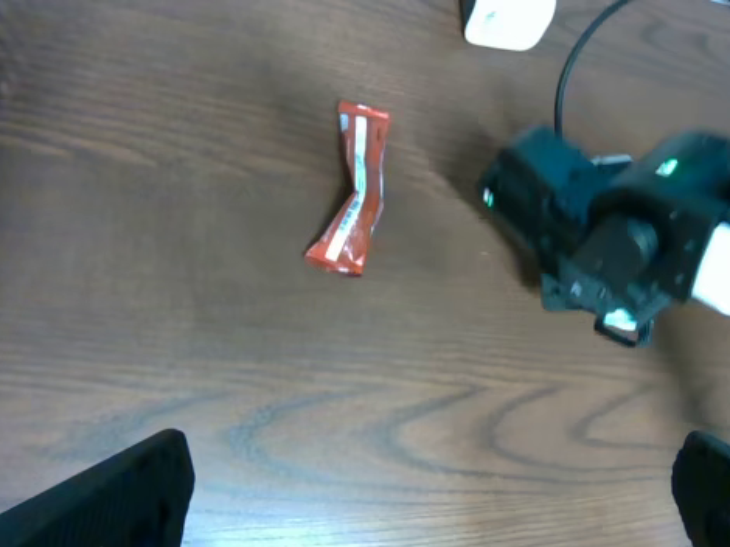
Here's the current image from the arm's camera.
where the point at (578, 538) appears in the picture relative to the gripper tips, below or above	below
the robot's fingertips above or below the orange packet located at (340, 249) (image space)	below
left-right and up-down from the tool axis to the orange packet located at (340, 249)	7.9 centimetres left, then 9.4 centimetres down
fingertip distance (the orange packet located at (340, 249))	35.0 centimetres
